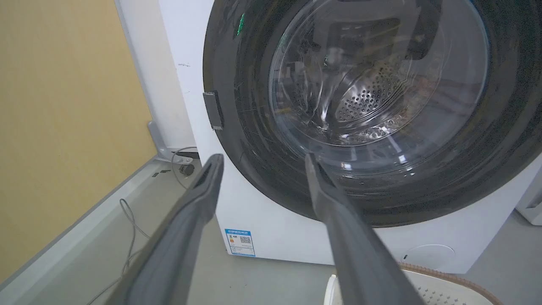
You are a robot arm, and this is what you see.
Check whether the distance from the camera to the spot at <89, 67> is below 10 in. No
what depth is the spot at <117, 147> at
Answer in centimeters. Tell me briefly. The camera is separated from the spot at <117, 147> by 83.4 cm.
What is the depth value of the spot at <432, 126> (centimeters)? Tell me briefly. Along the camera's viewing axis, the spot at <432, 126> is 33.3 cm out.
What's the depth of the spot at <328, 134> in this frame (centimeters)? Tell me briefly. The spot at <328, 134> has a depth from the camera of 39.4 cm.
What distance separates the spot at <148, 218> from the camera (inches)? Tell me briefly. The z-distance from the camera to the spot at <148, 218> is 30.8 in.
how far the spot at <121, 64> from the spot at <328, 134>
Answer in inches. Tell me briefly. The Euclidean distance from the spot at <121, 64> to the spot at <328, 134> measures 35.0 in.
